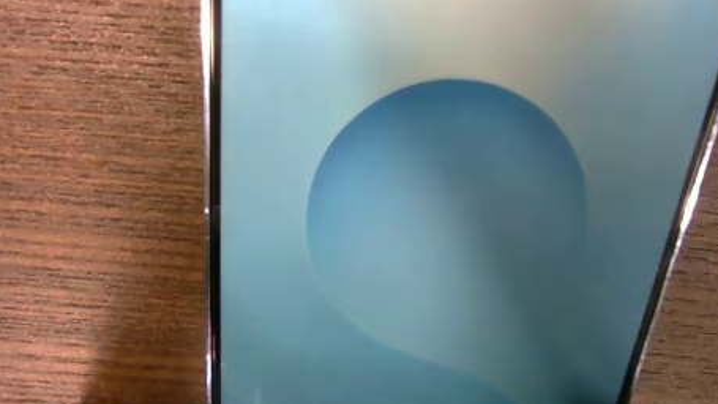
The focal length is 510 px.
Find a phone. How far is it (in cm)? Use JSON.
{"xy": [464, 115], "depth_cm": 7.2}
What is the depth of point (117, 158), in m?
0.080
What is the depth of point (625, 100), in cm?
7.2
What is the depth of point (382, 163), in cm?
7.4
